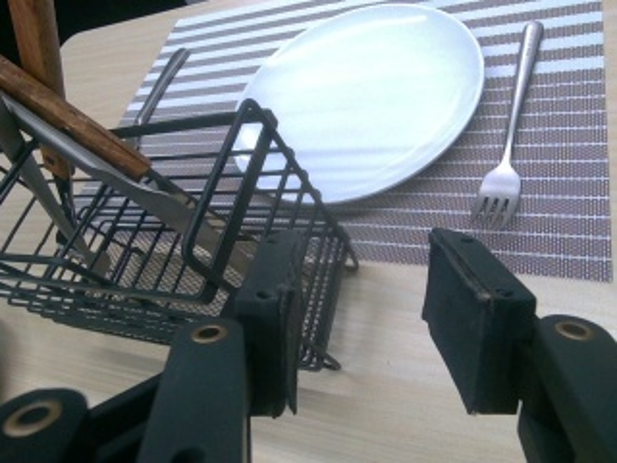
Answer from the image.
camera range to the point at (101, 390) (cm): 30.0
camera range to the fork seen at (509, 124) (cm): 26.7
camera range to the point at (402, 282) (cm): 25.0
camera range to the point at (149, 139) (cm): 42.5
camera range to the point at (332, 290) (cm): 23.5
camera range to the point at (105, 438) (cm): 6.4
